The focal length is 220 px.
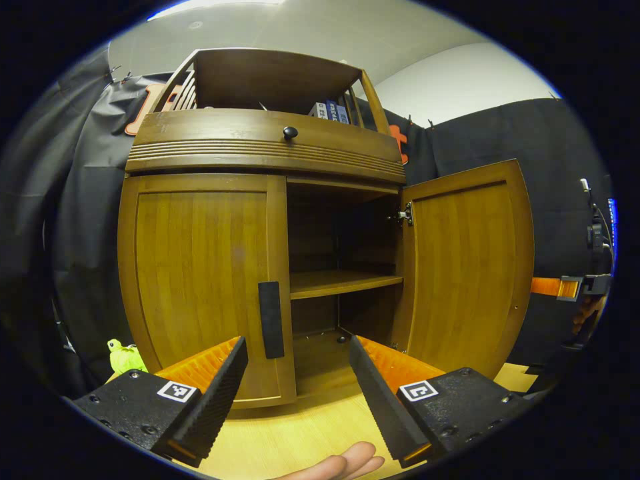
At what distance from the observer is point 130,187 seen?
0.707 ft

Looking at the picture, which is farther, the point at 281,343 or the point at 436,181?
the point at 436,181

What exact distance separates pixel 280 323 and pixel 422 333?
0.313 m

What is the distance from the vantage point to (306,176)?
0.349 meters

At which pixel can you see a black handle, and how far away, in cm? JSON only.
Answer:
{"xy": [271, 319], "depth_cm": 26.6}

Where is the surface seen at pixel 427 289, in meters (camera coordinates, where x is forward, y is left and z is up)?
(0.384, -0.219, -0.110)

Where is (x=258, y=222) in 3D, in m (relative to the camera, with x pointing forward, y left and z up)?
(0.302, 0.090, 0.030)

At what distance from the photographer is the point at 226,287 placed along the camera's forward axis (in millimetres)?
276

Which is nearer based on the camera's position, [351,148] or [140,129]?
[140,129]

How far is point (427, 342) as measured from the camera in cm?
36.5

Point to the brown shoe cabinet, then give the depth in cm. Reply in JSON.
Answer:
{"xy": [266, 143], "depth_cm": 31.2}

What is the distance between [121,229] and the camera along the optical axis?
20.8 cm

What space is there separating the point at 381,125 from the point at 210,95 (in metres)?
0.621

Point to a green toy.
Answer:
(125, 357)

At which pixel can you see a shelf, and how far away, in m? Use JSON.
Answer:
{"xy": [343, 283], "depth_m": 0.392}

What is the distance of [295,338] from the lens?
0.676 m

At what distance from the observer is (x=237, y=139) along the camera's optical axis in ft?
0.961

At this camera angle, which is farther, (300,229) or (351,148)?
(300,229)

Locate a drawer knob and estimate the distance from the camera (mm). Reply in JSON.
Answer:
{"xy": [290, 133], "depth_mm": 316}

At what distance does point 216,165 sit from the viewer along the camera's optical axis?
27.5 cm

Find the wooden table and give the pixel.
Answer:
(285, 433)

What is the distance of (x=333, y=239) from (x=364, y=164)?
0.368m

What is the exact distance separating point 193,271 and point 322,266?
485mm
